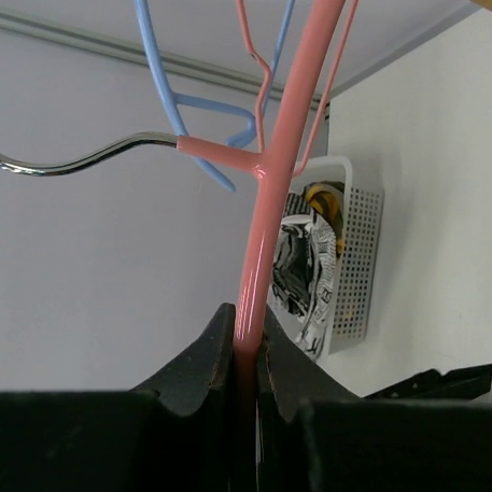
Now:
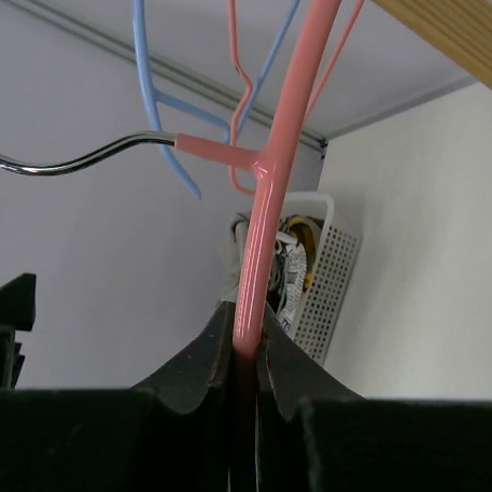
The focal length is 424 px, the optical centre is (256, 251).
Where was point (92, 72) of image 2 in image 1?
[84, 78]
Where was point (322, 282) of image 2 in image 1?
[353, 245]
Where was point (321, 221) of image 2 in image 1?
[341, 184]
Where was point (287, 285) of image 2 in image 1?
[320, 255]
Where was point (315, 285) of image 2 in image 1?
[347, 249]
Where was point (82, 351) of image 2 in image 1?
[131, 352]
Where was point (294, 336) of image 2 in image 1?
[335, 303]
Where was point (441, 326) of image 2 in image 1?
[483, 268]
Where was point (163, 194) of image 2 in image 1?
[177, 186]
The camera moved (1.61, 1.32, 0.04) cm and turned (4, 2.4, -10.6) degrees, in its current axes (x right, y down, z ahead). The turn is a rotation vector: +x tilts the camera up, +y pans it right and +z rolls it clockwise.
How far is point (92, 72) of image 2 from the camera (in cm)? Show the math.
Same point in image 1: (84, 78)
Lens distortion: small
Without the rotation = (84, 78) rotated by (-4, -2.4, 10.6) degrees = (100, 79)
Shift in x = 100 - 92 = 8 px, too small to triangulate
Depth: about 78.9 cm
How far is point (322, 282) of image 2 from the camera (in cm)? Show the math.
Same point in image 1: (353, 245)
Lens distortion: small
Without the rotation = (353, 245) rotated by (-4, -2.4, 10.6) degrees = (332, 291)
Shift in x = 332 - 322 = 10 px
Pixels from centre = 332 - 256 = 76 px
Depth = (focal length * move right - pixels from centre * move ahead) / shift = (424 * 1.61 - 76 * 0.04) / 10 = (682.64 - 3.04) / 10 = 679.6 / 10 = 68.0 cm
